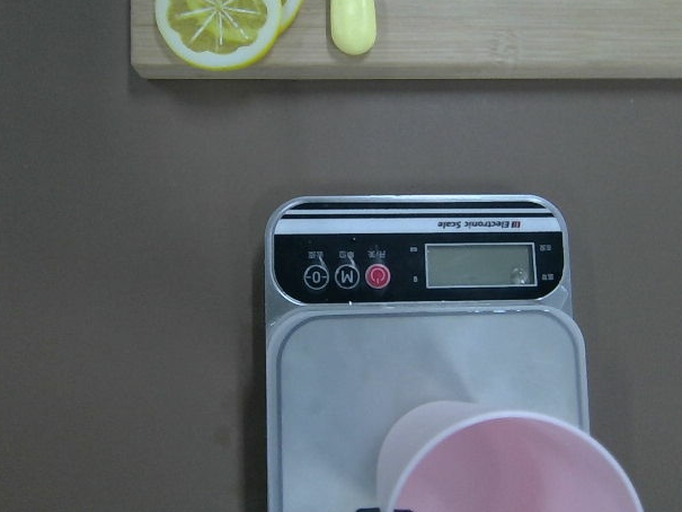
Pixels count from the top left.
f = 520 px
Seen from the camera, the spot at (355,261) lies at a depth of 24.7cm.
As far as I can tell, the spot at (277,426) is 22.1cm from the camera.
For the spot at (593,508) versus the spot at (237,506), closer to the camera is the spot at (593,508).
The camera depth at the spot at (630,168) is 28.4cm.
